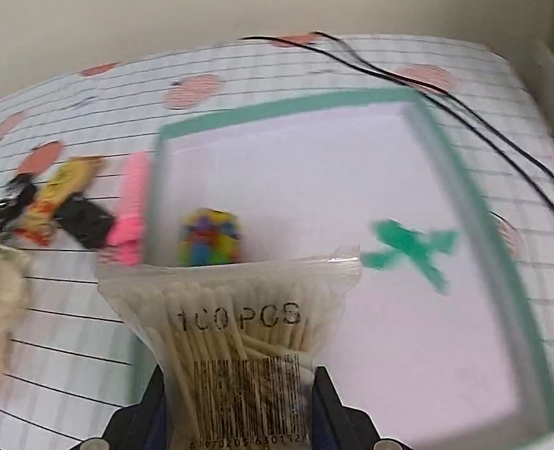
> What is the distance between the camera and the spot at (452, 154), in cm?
27.2 centimeters
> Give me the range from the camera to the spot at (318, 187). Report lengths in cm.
29.6 centimeters
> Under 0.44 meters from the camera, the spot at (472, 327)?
yep
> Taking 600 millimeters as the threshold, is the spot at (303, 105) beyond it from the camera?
nope
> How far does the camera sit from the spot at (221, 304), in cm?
11.5 centimeters
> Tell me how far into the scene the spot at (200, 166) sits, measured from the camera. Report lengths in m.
0.329 meters
